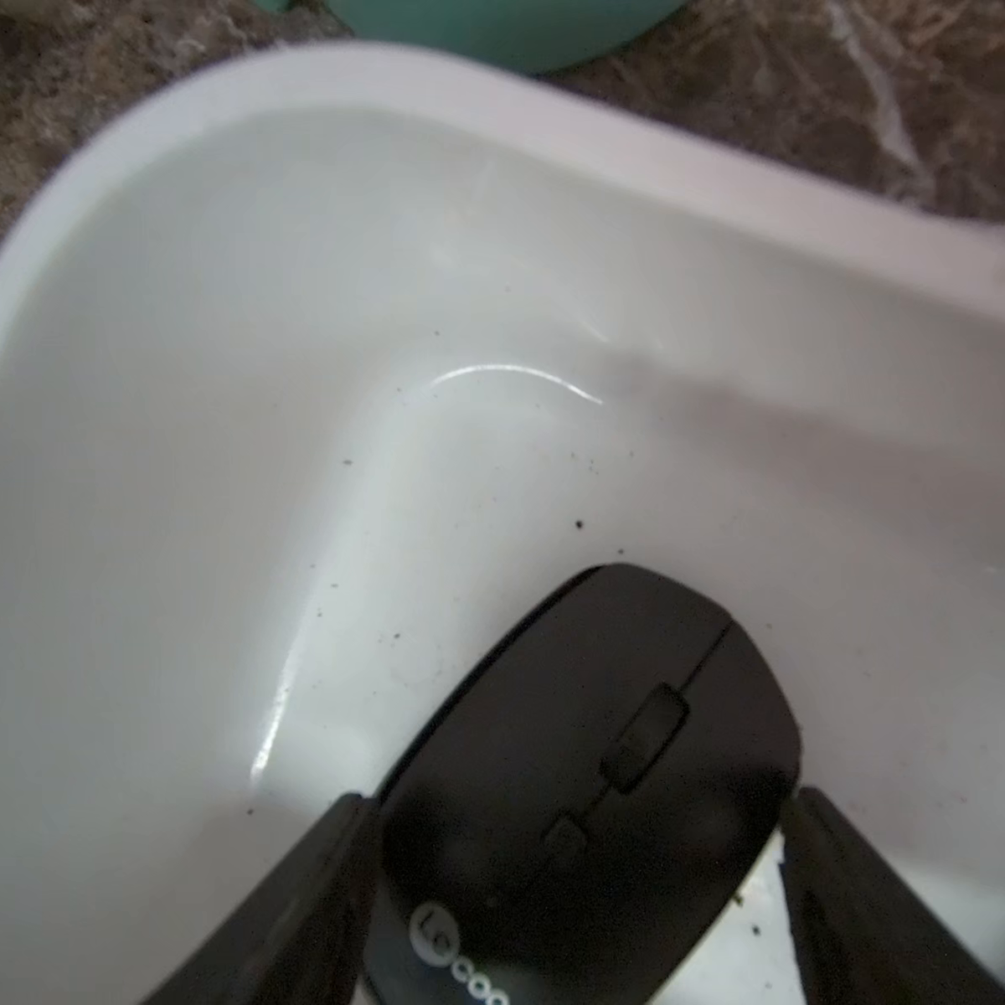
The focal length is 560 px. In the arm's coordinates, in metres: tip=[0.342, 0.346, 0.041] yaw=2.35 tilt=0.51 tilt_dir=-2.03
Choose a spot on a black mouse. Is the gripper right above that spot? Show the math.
Black mouse: at (600, 739)
Where the gripper would land: (574, 825)
Gap right in the image ≈ 0.004 m
Gap up in the image ≈ 0.014 m
Image right, in the arm's axes = (cos(yaw), sin(yaw)) = (cos(2.35), sin(2.35)) = (-0.703, 0.711)
Image up, in the arm's axes = (-sin(yaw), cos(yaw)) = (-0.711, -0.703)
Move = gap right × image right + gap up × image up = 0.004 × (-0.703, 0.711) + 0.014 × (-0.711, -0.703) = (-0.013, -0.007) m
Goal = tip + move = (0.342, 0.346) + (-0.013, -0.007) = (0.329, 0.339) m
Distance to move = √((-0.013)² + (-0.007)²) = 0.015 m
Lined up (within 0.02 m)? 0.015 < 0.02, so yes
